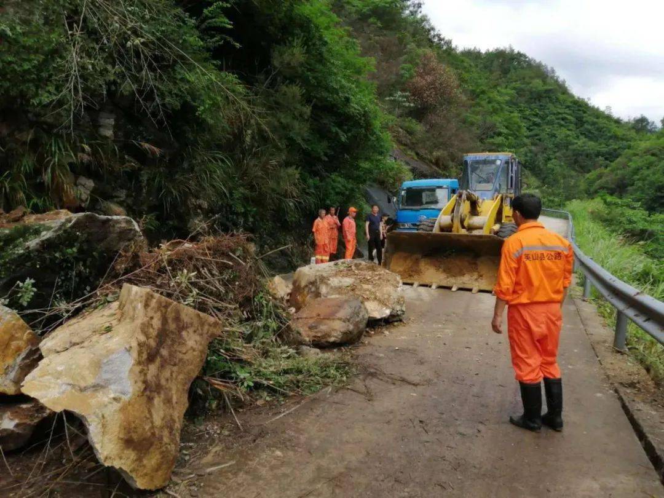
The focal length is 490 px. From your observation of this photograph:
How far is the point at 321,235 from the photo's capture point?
11.3 m

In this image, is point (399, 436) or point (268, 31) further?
point (268, 31)

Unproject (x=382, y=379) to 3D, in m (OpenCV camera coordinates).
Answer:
(0.48, 1.24, 4.69)

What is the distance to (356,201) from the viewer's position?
48.6 feet

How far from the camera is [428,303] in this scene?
8352mm

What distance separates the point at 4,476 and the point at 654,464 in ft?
13.2

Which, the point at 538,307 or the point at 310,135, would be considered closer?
the point at 538,307

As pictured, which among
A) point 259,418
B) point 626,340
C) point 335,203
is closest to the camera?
point 259,418

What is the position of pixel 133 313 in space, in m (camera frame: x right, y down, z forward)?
(-1.26, 0.41, 3.12)

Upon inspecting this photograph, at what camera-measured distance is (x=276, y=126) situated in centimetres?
1077

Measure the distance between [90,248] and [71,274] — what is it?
255 millimetres

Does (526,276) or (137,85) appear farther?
(137,85)

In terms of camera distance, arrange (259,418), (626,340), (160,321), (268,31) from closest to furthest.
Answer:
1. (160,321)
2. (259,418)
3. (626,340)
4. (268,31)

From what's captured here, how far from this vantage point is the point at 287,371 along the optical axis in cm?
445

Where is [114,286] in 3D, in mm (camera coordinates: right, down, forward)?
(-1757, 301, 3986)

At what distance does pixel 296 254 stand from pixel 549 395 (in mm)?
9235

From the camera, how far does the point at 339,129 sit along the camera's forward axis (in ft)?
43.1

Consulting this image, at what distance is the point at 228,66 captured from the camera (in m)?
11.1

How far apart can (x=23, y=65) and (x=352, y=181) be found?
9394 mm

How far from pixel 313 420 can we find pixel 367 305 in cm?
309

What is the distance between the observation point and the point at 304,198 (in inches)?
494

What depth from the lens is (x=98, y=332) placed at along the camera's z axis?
126 inches

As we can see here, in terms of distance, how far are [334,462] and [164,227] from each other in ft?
19.9
